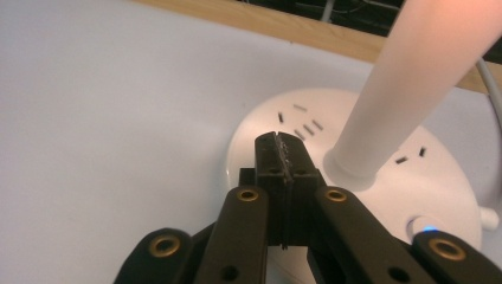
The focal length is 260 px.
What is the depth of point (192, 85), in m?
0.193
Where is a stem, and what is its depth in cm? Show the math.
Position in the image: (404, 89)
Edge pixels: (378, 57), (435, 106)
Span in the image = √((435 − 378)² + (106 − 57)²) = 75 px
Actual span ≈ 2.2 cm
Distance = focal length × actual span / span in the image = 260 × 2.2 / 75 = 7.6 cm
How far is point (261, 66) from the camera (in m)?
0.214
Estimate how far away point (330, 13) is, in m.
1.520
